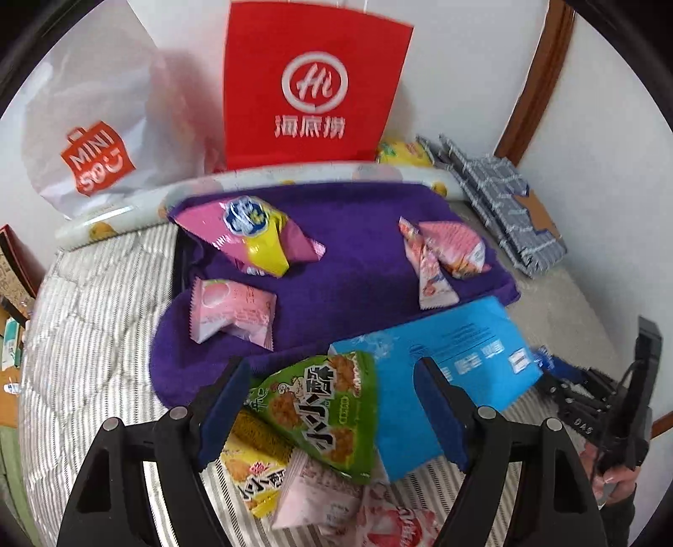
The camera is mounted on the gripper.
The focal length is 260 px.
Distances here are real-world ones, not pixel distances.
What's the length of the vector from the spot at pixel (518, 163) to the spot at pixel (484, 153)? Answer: ~0.108 meters
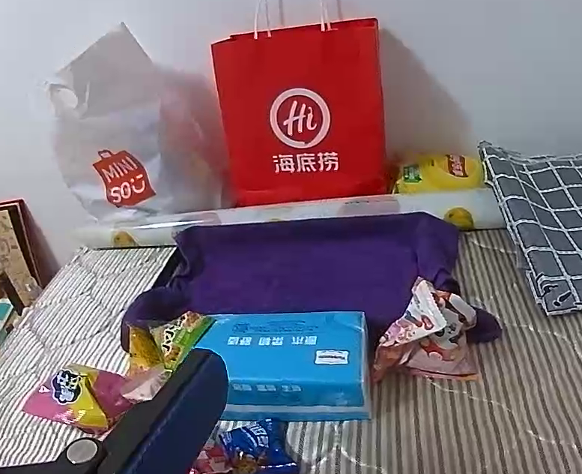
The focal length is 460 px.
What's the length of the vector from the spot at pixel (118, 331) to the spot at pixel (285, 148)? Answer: ~0.331 meters
